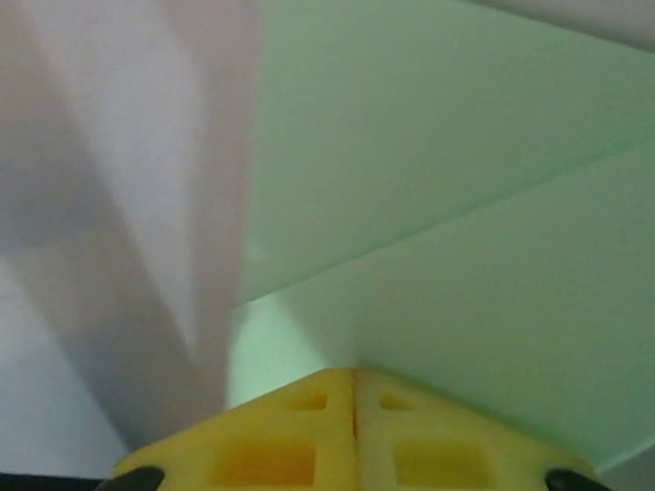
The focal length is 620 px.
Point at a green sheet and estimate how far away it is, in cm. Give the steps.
Pixel: (610, 304)
Edges: (526, 191), (632, 452)
Span in pixels = √((632 − 526)² + (452 − 191)²) = 282 px
Real span ≈ 3.3 cm
Distance from the camera = focal length × real span / span in pixels = 620 × 3.3 / 282 = 7.3 cm
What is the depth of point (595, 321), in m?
0.070
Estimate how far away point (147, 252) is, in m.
0.133
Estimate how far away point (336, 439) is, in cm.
7.0
